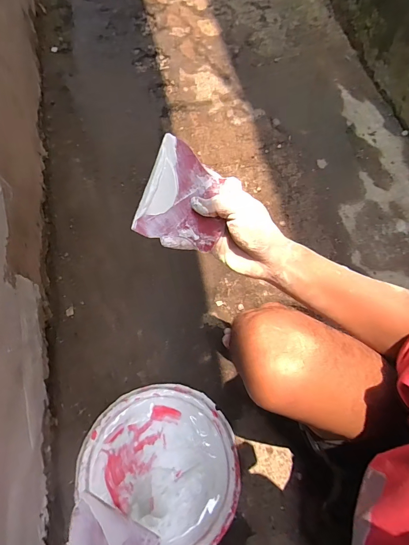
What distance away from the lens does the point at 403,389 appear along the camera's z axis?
0.958 ft

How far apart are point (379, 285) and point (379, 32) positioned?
1.201 metres

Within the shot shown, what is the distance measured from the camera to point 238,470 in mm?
654

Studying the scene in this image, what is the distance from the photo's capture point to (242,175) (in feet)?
3.398

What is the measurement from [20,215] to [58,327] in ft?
0.881

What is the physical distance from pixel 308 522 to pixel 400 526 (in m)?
0.463

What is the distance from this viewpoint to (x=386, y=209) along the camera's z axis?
37.58 inches

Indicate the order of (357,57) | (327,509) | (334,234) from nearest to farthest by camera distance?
(327,509)
(334,234)
(357,57)

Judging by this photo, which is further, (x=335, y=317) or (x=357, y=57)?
(x=357, y=57)

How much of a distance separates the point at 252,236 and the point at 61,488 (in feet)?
2.053

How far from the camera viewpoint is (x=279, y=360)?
0.327m

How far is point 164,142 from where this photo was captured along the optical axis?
0.398 m

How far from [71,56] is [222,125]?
2.238 ft

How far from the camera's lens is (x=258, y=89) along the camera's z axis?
1.212 meters

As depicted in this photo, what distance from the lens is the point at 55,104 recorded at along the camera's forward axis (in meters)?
1.141

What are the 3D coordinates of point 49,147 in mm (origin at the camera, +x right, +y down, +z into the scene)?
(-484, -390, 1038)

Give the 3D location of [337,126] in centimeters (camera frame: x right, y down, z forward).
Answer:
(43.7, -47.8, 109.0)

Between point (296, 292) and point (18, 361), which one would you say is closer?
point (296, 292)

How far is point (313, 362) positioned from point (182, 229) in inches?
8.70

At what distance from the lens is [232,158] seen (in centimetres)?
106.8

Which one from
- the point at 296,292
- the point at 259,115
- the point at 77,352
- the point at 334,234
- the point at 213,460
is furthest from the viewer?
the point at 259,115

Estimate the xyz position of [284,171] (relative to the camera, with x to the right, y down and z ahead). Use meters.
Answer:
(0.248, -0.316, 1.034)

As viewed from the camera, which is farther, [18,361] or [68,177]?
[68,177]
